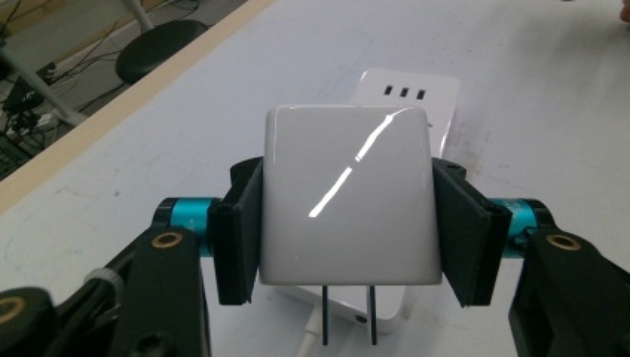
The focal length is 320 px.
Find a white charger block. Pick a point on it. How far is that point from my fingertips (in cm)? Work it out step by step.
Where the fingertips would meet: pixel (343, 184), depth ≈ 11.2 cm
White charger block: pixel (351, 225), depth ≈ 9.0 cm
Forward = object depth - fingertip depth = 9.0 - 11.2 = -2.2 cm
Right of the fingertips ≈ 0.0 cm
Down from the fingertips ≈ 1.1 cm
Distance = sqrt(forward^2 + right^2 + down^2) = sqrt((-2.2)^2 + 0.0^2 + 1.1^2) = 2.5 cm
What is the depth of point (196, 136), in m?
0.34
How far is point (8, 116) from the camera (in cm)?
161.6
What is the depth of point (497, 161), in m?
0.26
